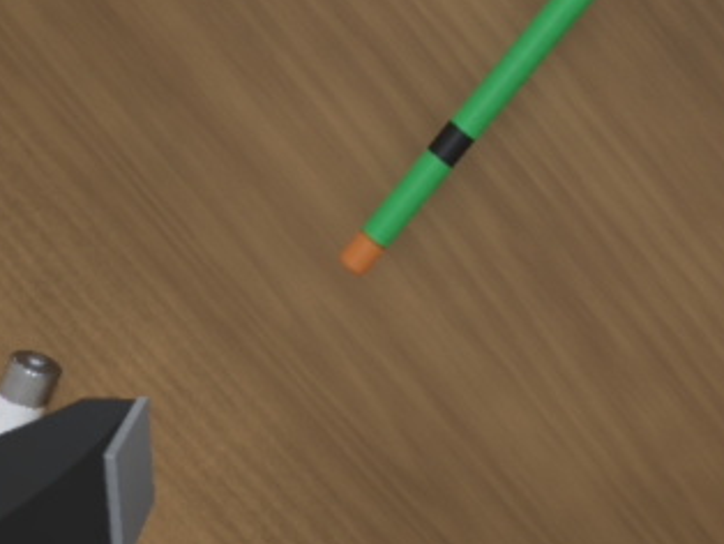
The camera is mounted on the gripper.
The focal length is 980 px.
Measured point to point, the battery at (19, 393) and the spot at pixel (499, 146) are 145 mm apart.
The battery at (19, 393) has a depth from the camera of 273 mm.
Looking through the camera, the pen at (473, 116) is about 246 mm away.
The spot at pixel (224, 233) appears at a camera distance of 271 mm.
